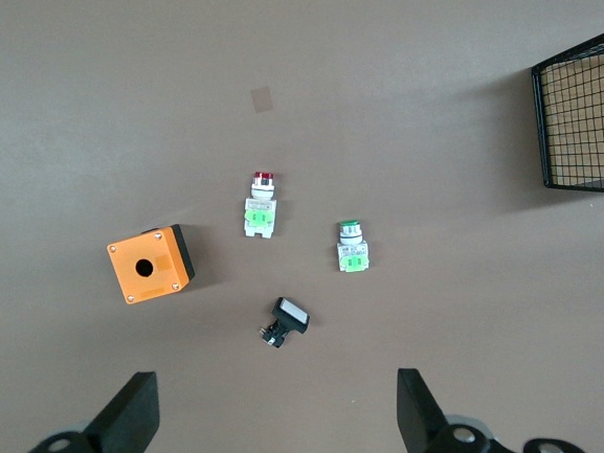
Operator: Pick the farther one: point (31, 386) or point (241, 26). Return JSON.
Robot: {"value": "point (31, 386)"}
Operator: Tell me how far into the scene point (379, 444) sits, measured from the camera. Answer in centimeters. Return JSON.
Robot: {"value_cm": 58.9}
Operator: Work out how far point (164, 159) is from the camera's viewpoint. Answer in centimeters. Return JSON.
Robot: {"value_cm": 52.9}
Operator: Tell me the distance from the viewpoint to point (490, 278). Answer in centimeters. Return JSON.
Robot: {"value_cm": 54.8}
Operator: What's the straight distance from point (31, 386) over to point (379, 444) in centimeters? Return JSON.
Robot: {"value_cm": 50.8}
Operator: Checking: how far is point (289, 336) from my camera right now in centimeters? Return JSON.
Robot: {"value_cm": 56.4}
